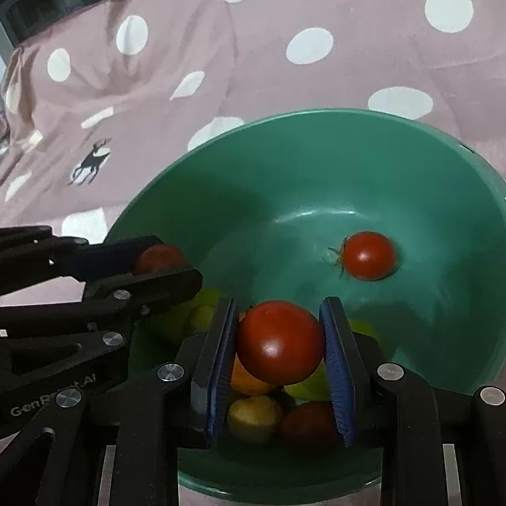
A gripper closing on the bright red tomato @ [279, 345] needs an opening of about 3 centimeters.
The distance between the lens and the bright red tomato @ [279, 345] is 10 centimeters.
